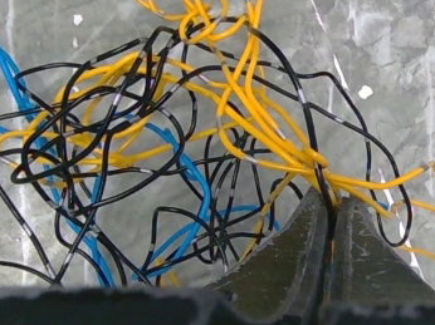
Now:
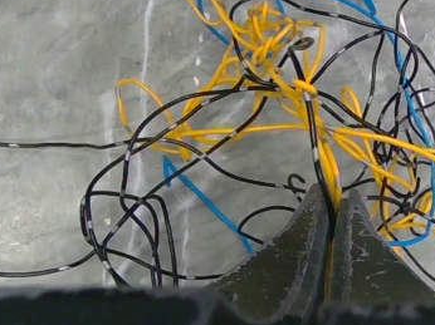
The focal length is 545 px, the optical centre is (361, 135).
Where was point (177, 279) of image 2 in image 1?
hidden
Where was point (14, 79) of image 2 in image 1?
out of view
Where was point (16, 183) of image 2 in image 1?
out of view
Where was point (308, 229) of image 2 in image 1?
on the gripper
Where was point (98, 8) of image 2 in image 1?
out of view
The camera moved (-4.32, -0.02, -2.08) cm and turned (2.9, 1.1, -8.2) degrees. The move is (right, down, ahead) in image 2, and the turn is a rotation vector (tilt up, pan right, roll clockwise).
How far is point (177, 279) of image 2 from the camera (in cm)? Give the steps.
Same point in image 1: hidden, so can't triangulate
Depth: about 21.8 cm
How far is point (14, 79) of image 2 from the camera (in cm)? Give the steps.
Same point in image 1: out of view, so can't triangulate
Depth: about 20.4 cm
